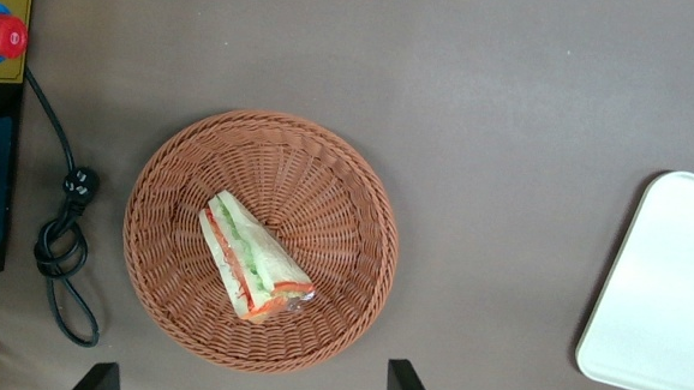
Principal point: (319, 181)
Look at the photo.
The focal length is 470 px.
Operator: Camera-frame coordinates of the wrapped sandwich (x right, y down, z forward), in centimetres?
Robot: (-6.7, 9.0, 45.9)
